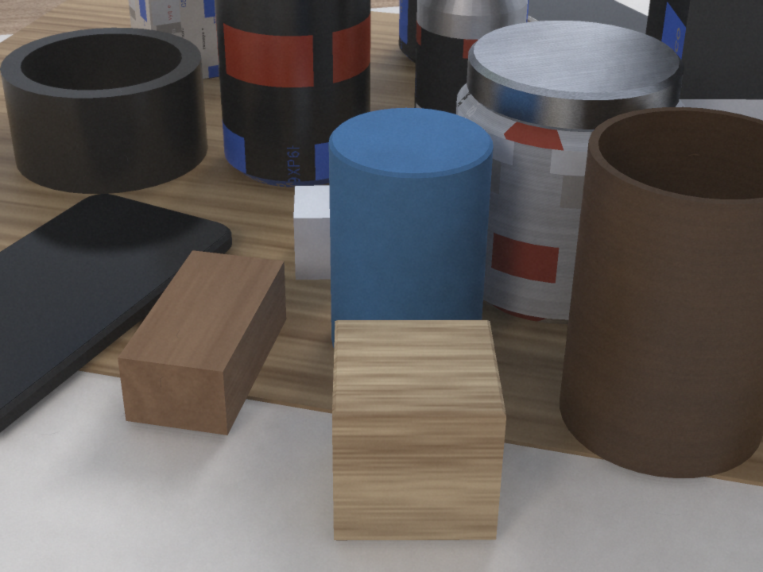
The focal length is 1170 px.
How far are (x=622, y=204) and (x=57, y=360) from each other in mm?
208

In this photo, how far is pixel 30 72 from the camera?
0.57 meters

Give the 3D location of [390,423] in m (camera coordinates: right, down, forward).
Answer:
(0.003, 0.039, 0.332)

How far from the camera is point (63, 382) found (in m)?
0.42

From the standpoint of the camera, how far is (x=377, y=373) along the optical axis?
0.35 m

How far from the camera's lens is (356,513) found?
349 mm

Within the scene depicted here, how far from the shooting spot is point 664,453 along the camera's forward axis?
37.5 centimetres

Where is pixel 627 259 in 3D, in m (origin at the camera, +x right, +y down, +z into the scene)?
(0.073, -0.008, 0.349)

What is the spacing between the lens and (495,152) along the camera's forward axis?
42.7cm

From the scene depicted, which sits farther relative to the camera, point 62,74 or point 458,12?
point 62,74

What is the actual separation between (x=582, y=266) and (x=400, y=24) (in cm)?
36.0

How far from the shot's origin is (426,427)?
33.3 cm

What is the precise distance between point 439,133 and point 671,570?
0.16 meters

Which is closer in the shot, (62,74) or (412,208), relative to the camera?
(412,208)

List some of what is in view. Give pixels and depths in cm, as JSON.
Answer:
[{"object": "cube", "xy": [416, 430], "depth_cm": 33.3}, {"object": "mug", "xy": [668, 294], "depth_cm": 34.6}]

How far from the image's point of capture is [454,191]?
0.39m

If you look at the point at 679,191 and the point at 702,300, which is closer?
the point at 702,300

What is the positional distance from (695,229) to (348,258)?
0.408 feet
